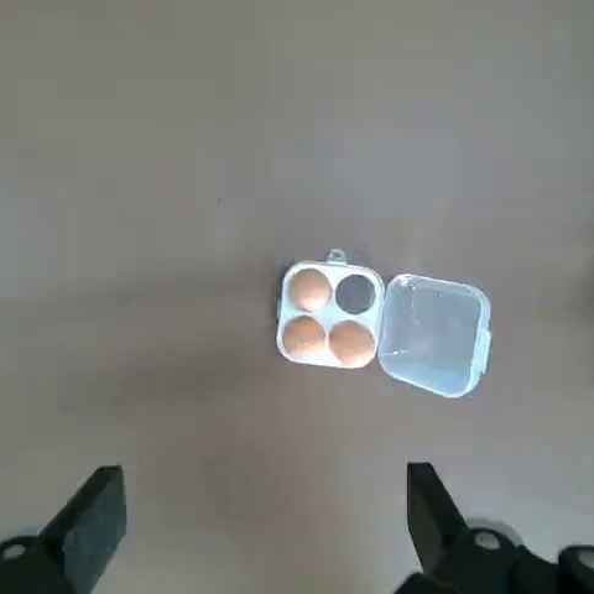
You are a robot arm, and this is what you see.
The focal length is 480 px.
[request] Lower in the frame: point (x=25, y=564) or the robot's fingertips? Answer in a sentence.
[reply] Point (x=25, y=564) is lower in the frame.
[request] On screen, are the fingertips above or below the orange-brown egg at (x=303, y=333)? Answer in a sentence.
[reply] The fingertips appear below the orange-brown egg at (x=303, y=333) in the picture.
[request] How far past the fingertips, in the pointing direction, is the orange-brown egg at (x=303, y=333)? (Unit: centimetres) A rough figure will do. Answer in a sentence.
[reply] The orange-brown egg at (x=303, y=333) lies ahead of the gripper tips, along the gripper axis, by 31 cm.
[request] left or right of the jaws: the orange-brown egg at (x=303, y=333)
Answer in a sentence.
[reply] From the hand's current position, the orange-brown egg at (x=303, y=333) is to the right.
